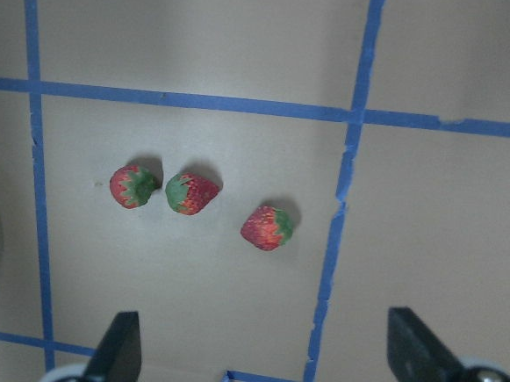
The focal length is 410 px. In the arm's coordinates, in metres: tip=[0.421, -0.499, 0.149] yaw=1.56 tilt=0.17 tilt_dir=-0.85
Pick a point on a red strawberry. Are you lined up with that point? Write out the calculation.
Red strawberry: pixel (269, 227)
Going straight down, the gripper lands at: (272, 214)
Offset right in the picture ≈ -0.002 m
Offset up in the picture ≈ -0.008 m
Picture right, in the arm's axes = (cos(yaw), sin(yaw)) = (cos(1.56), sin(1.56)) = (0.011, 1.000)
Picture up, in the arm's axes = (-sin(yaw), cos(yaw)) = (-1.000, 0.011)
Move = offset right × picture right + offset up × picture up = -0.002 × (0.011, 1.000) + (-0.008) × (-1.000, 0.011) = (0.008, -0.002) m
Target = tip + move = (0.421, -0.499) + (0.008, -0.002) = (0.429, -0.501) m
Distance to move = √(0.008² + (-0.002)²) = 0.008 m
Lined up (within 0.02 m)? 0.008 < 0.02, so yes
